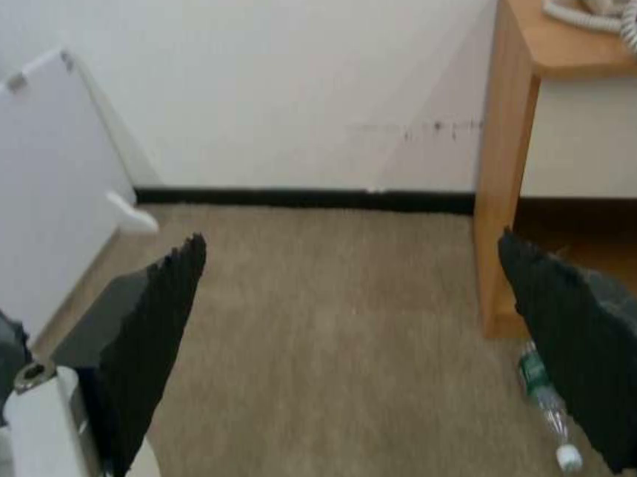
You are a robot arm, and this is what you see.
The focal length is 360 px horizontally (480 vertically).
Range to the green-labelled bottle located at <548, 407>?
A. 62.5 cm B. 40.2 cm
A
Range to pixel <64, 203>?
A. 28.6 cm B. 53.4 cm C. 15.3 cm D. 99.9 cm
D
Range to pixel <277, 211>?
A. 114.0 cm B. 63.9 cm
A
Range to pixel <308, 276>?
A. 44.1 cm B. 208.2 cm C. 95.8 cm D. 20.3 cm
C
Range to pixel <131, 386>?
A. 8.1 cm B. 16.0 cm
A
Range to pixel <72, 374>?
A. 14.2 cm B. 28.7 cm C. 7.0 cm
C
